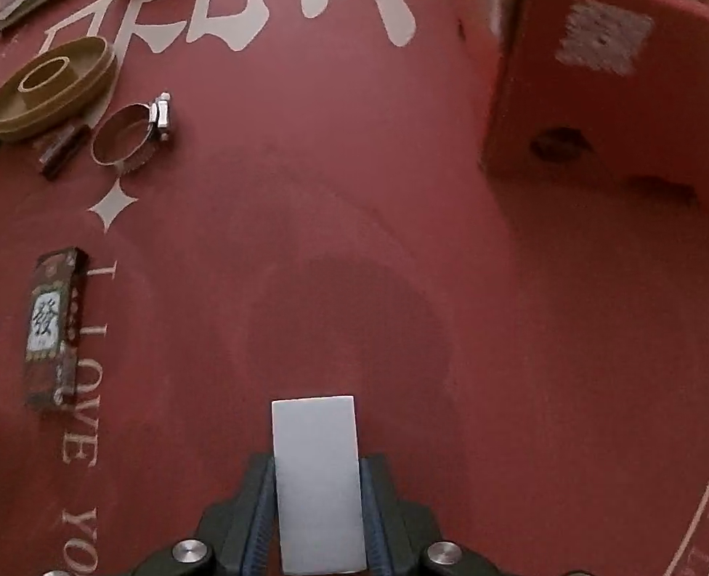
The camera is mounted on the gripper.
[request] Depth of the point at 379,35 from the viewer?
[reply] Roughly 19.5 centimetres.
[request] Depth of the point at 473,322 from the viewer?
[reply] Roughly 14.4 centimetres.
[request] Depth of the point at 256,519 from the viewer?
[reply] Roughly 8.3 centimetres.
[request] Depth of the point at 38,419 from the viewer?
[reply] Roughly 14.6 centimetres.
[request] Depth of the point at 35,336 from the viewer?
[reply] Roughly 14.7 centimetres.
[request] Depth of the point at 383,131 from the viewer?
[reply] Roughly 17.3 centimetres.
